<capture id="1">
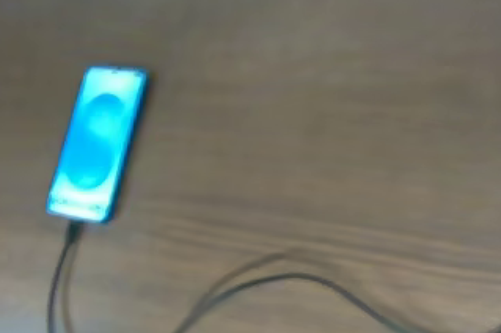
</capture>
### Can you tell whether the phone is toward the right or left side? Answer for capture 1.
Left

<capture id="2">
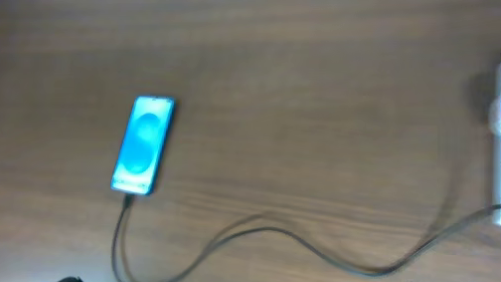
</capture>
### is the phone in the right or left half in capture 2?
Left

